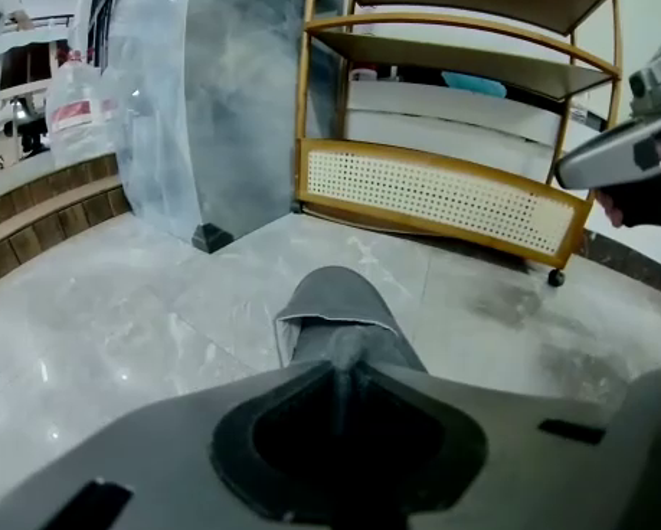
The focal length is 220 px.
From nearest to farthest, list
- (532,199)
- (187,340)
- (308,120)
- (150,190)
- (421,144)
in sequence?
(187,340), (532,199), (150,190), (308,120), (421,144)

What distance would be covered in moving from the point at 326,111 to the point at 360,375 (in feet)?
2.28

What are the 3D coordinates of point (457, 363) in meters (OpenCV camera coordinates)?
(0.153, 0.123, 0.231)

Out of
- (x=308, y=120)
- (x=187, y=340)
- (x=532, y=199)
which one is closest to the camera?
(x=187, y=340)

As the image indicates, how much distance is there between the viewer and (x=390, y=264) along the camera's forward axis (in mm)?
400

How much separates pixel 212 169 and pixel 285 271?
0.23 metres

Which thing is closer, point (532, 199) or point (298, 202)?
point (532, 199)

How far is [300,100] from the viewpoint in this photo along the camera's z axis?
42.9cm

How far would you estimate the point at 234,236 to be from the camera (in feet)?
1.43

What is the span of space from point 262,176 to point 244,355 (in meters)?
0.37

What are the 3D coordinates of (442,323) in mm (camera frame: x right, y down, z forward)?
(159, 85, 284)

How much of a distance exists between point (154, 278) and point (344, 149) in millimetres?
453

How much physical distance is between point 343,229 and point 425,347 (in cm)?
33.3

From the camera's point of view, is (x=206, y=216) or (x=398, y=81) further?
(x=398, y=81)

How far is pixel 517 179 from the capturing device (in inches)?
11.94

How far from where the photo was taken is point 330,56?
47.3 cm

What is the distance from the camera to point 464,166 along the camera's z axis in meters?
0.34

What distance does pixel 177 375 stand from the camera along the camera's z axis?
20.1 cm

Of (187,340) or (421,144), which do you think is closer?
(187,340)

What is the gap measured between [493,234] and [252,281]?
461 millimetres

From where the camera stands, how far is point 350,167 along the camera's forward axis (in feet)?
1.46

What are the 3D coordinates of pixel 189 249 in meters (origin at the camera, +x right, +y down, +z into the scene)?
(-0.293, -0.028, 0.405)

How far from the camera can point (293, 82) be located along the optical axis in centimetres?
40.5
